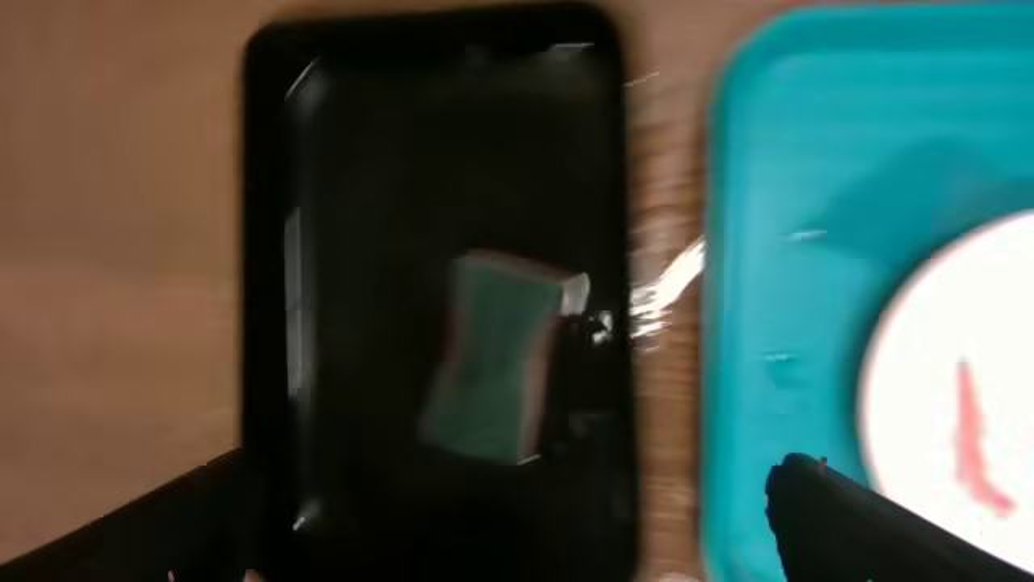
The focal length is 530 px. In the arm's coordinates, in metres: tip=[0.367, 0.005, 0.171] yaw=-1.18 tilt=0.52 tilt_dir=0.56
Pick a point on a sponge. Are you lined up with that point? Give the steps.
Sponge: at (491, 359)
Spot straight below the gripper: (547, 377)
Gap right in the picture ≈ -0.028 m
Gap up in the picture ≈ 0.009 m
Picture right, in the arm's axes = (cos(yaw), sin(yaw)) = (cos(-1.18), sin(-1.18)) = (0.381, -0.925)
Picture up, in the arm's axes = (-sin(yaw), cos(yaw)) = (0.925, 0.381)
Move = gap right × picture right + gap up × picture up = -0.028 × (0.381, -0.925) + 0.009 × (0.925, 0.381) = (-0.002, 0.029) m
New position = tip + move = (0.367, 0.005) + (-0.002, 0.029) = (0.365, 0.034) m
Length of the move = √((-0.002)² + 0.029²) = 0.029 m
Lined up (within 0.02 m)? 0.029 ≥ 0.02, so no
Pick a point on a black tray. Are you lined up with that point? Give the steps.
Black tray: at (372, 178)
Spot straight below the gripper: (547, 377)
Gap right in the picture ≈ -0.095 m
Gap up in the picture ≈ 0.103 m
Picture right, in the arm's axes = (cos(yaw), sin(yaw)) = (cos(-1.18), sin(-1.18)) = (0.381, -0.925)
Picture up, in the arm's axes = (-sin(yaw), cos(yaw)) = (0.925, 0.381)
Move = gap right × picture right + gap up × picture up = -0.095 × (0.381, -0.925) + 0.103 × (0.925, 0.381) = (0.059, 0.127) m
New position = tip + move = (0.367, 0.005) + (0.059, 0.127) = (0.426, 0.132) m
Length of the move = √(0.059² + 0.127²) = 0.140 m
Lined up (within 0.02 m)? 0.140 ≥ 0.02, so no
